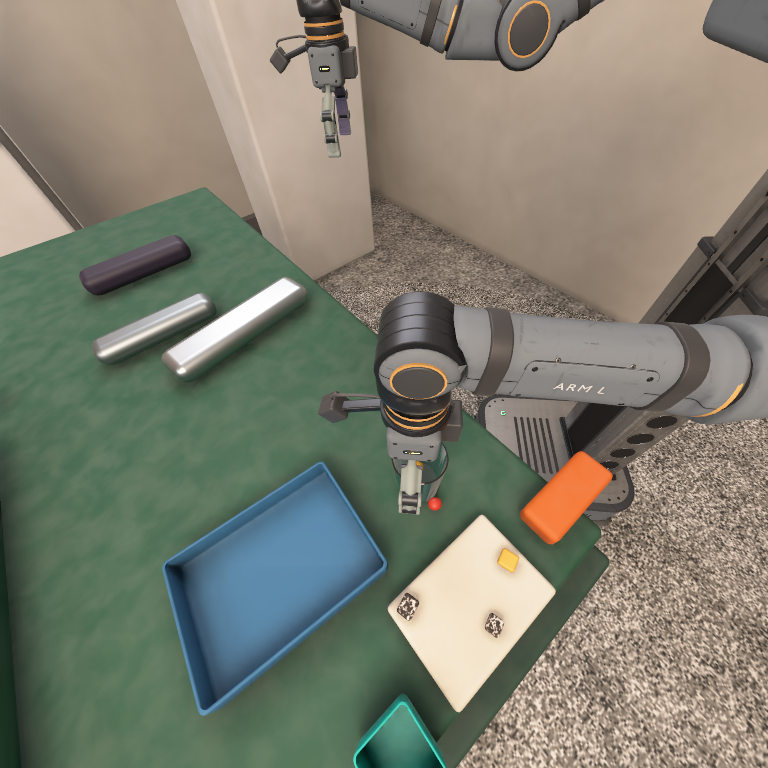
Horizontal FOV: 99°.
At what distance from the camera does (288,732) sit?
1.063ft

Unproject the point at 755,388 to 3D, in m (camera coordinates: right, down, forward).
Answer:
(0.248, 0.003, 0.219)

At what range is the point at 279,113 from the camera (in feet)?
4.783

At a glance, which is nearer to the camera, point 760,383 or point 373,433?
point 760,383

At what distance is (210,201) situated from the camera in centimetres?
102.1

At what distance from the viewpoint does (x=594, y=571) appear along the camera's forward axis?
43.2 centimetres

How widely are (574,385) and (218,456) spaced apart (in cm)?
48.8

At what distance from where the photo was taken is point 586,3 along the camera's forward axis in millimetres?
458

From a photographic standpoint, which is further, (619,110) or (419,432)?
(619,110)

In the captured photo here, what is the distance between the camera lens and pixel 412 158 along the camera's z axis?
2.296 m

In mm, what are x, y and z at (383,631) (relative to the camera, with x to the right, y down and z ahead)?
(-1, 277, 367)

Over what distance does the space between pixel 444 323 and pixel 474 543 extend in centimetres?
29.8

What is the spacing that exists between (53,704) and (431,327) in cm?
54.9

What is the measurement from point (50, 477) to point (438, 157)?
8.008 ft

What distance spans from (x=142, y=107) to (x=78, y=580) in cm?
256.5

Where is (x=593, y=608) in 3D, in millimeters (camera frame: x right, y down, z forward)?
(672, 720, 1052)

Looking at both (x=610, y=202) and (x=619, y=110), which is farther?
(x=610, y=202)

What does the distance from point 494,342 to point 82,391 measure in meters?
0.728

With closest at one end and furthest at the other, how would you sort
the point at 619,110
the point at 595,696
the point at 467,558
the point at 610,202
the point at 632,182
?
the point at 467,558 → the point at 595,696 → the point at 619,110 → the point at 632,182 → the point at 610,202

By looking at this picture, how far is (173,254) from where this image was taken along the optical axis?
2.602 ft

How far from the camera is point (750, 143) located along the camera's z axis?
1.111 metres

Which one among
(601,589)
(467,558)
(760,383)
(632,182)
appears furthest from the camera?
(632,182)

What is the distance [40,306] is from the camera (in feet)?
2.468
